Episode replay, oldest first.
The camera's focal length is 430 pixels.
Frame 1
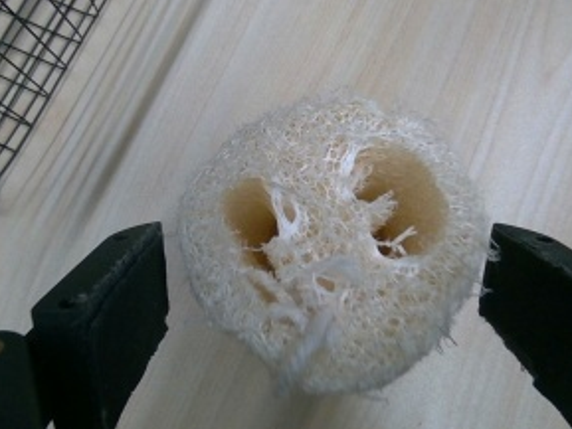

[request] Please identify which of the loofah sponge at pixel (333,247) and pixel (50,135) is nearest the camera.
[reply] the loofah sponge at pixel (333,247)
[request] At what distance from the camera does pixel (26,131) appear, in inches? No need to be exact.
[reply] about 7 in
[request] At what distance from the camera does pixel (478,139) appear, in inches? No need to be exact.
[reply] about 7 in
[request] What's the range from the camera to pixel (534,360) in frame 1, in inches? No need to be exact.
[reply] about 3 in
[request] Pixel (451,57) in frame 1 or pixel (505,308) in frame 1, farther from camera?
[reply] pixel (451,57) in frame 1
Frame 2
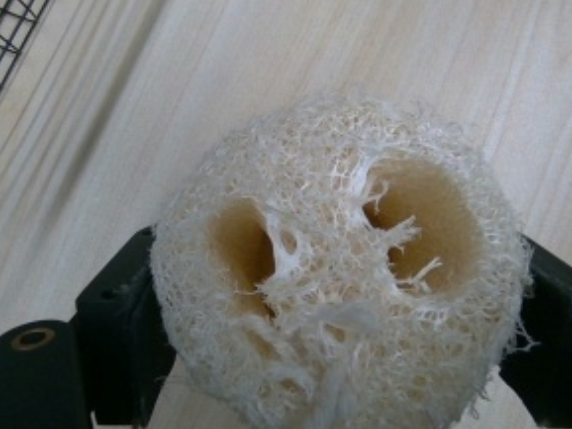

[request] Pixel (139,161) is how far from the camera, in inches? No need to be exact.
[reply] about 6 in
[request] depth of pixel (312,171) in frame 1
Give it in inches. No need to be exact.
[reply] about 3 in
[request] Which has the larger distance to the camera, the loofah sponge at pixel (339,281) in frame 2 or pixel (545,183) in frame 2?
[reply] pixel (545,183) in frame 2
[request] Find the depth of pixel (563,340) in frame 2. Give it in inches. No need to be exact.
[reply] about 3 in
